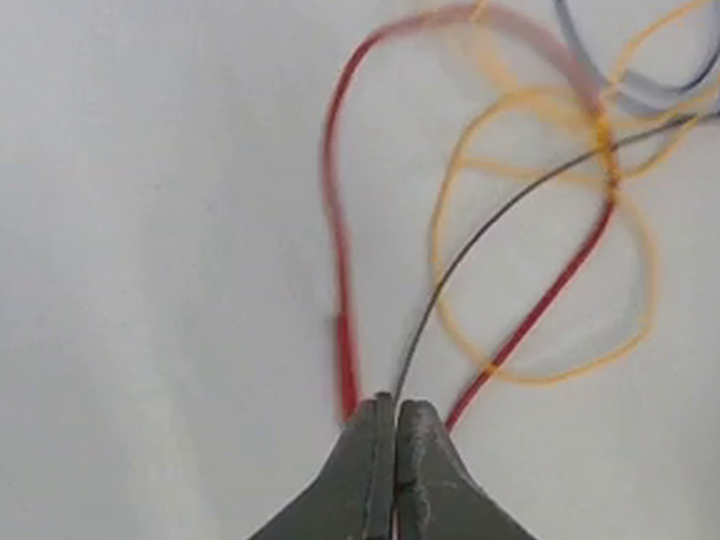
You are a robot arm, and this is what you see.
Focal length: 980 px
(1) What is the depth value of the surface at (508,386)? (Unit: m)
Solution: Approximately 0.375 m
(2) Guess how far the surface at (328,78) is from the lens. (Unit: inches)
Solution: Approximately 15.8 in
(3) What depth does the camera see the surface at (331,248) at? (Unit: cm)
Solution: Approximately 38.6 cm
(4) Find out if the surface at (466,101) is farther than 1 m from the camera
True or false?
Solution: False
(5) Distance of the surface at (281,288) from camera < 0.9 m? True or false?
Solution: True
